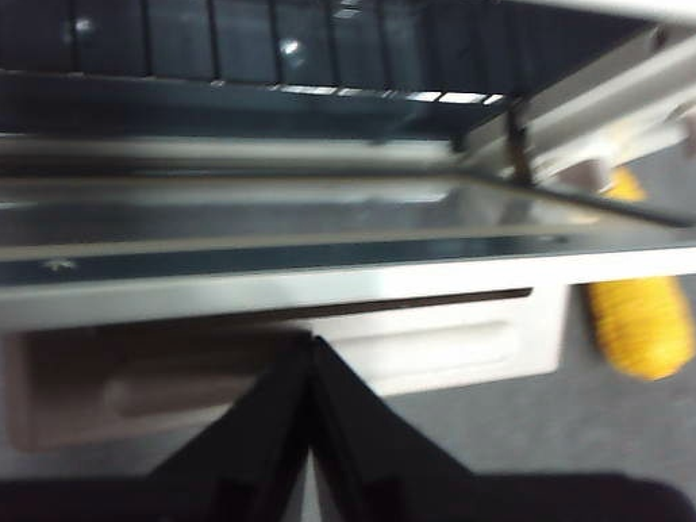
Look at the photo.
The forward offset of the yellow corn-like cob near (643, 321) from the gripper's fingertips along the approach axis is 0.201 meters.
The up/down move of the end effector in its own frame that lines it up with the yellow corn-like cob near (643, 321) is 0.096 meters down.
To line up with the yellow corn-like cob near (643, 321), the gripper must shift right.
